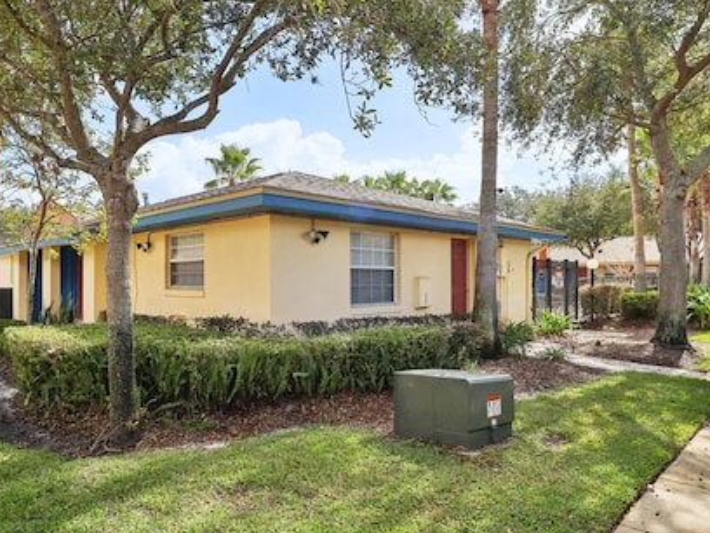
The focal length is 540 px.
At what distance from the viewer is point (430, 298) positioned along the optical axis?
41.2 ft

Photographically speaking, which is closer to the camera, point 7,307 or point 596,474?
point 596,474

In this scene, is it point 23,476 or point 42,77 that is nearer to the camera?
point 23,476

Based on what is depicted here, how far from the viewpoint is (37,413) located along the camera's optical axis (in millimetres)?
6592

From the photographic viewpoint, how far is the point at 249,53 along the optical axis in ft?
20.0

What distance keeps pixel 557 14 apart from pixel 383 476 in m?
10.9

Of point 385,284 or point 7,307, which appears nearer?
point 385,284

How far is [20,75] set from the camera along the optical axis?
664 centimetres

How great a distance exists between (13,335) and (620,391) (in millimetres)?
9250

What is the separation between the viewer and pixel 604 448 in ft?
17.6

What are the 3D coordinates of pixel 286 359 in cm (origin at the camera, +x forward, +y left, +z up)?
(663, 86, -116)

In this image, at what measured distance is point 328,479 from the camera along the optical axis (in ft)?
14.2

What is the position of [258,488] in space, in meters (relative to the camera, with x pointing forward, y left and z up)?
(4.14, 0.76, -1.74)

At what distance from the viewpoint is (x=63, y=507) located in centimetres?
376

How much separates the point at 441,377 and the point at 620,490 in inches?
68.6

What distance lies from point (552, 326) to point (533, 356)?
4301 millimetres

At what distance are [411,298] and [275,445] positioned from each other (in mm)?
7265

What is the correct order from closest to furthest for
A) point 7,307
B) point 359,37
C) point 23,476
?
point 23,476 → point 359,37 → point 7,307

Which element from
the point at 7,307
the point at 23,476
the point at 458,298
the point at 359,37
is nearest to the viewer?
the point at 23,476

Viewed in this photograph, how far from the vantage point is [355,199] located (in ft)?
34.1

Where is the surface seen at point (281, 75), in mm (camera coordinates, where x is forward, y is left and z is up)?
(7061, 975, 2462)

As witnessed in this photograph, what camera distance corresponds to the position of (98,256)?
14123 millimetres

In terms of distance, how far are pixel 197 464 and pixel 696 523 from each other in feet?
12.8
